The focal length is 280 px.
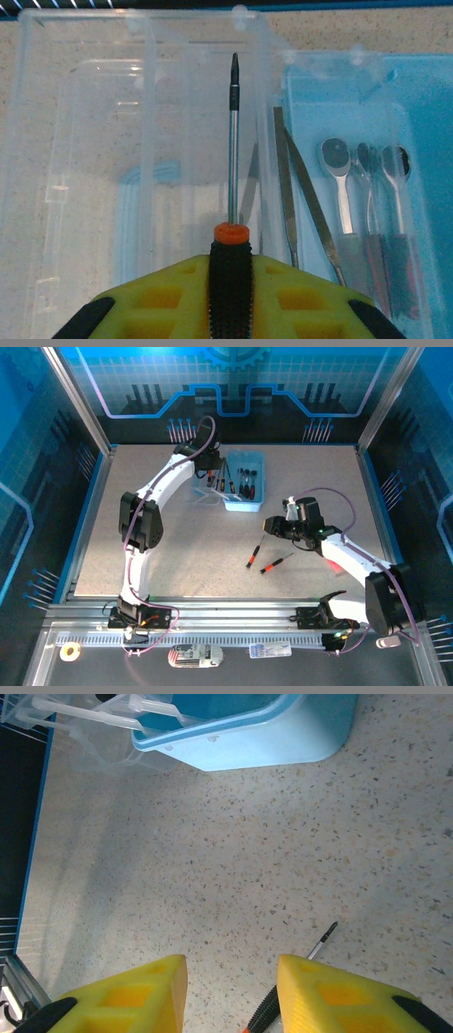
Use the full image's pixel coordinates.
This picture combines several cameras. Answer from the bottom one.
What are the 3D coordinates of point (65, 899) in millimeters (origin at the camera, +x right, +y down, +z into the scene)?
(-267, 54, 452)

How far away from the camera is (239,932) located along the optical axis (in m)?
0.214

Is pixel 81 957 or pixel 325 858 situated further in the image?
pixel 81 957

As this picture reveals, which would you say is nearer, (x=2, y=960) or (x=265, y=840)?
(x=265, y=840)

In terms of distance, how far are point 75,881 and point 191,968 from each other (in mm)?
286

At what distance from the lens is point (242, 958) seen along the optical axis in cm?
21.0

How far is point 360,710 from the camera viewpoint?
0.565ft

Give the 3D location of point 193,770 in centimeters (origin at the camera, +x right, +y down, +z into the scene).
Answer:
(-3.3, -9.5, 27.3)

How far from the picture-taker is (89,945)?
1.234ft

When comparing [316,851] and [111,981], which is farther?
[316,851]

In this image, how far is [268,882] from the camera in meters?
0.202

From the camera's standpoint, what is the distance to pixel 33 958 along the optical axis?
0.523 m

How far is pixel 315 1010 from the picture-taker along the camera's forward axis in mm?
58

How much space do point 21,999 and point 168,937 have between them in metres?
0.476

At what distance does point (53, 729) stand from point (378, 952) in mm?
775

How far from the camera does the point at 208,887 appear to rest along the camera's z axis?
0.242 meters

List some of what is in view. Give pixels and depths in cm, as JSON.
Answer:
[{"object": "loose screwdriver", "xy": [267, 1004], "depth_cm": 18.1}, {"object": "table", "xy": [211, 871], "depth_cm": 24.1}]

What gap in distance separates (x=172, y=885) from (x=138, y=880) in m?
0.064
